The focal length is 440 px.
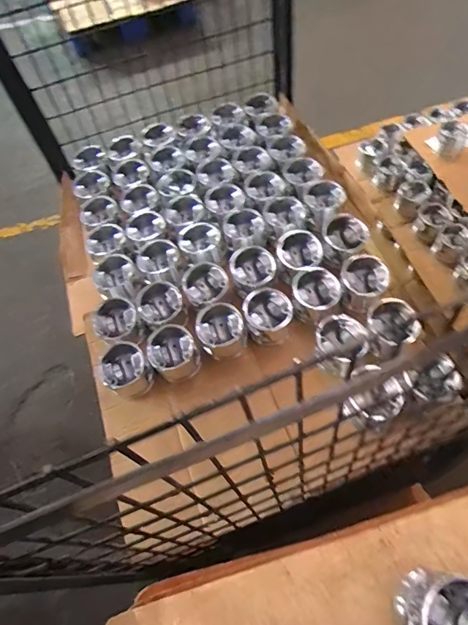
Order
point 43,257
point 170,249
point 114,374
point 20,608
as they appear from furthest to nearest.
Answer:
1. point 43,257
2. point 20,608
3. point 170,249
4. point 114,374

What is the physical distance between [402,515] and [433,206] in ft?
3.488

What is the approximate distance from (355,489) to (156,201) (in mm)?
820

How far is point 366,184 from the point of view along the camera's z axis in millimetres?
1543

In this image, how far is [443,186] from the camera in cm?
144.1

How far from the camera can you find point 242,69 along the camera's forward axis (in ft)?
3.832

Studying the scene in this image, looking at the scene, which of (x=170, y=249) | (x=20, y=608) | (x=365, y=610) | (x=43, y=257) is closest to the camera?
(x=365, y=610)

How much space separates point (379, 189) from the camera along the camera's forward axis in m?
1.534

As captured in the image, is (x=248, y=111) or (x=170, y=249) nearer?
(x=170, y=249)

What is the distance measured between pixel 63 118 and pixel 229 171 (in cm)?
45.0

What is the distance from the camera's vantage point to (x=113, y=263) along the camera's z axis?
0.982 meters

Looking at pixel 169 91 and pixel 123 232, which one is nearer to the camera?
pixel 123 232

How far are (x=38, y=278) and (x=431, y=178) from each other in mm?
1505

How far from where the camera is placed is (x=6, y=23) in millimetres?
914

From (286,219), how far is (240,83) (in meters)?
0.462

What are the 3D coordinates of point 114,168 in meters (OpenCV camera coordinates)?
(-0.308, -0.370, 1.124)

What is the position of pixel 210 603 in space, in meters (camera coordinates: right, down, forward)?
(-0.030, 0.373, 0.567)

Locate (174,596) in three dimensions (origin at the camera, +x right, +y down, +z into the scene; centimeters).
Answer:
(-7.8, 36.9, 57.5)

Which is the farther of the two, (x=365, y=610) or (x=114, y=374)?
(x=114, y=374)

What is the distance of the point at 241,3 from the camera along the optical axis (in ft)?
3.474

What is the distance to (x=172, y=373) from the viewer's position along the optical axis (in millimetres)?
846

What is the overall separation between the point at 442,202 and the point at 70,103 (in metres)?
1.141

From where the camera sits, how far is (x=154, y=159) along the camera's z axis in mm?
1142
